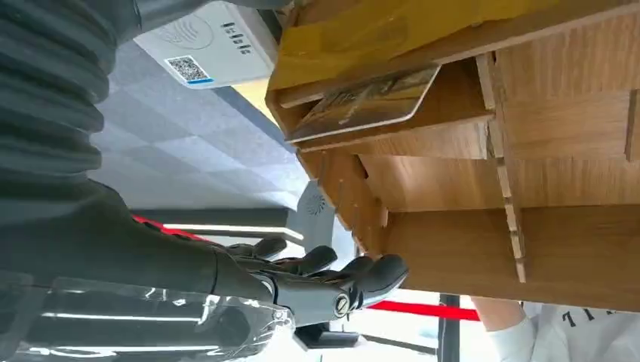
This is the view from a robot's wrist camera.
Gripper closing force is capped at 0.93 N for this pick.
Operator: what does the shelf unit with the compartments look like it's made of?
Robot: It looks like it's made of wood.
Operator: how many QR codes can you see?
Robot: just one
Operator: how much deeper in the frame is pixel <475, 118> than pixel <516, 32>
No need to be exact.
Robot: Approx. 3 centimeters.
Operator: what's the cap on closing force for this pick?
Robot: 0.93 N
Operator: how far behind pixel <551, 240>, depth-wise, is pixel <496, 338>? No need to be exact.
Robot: Approx. 52 centimeters.
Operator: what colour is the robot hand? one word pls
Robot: black
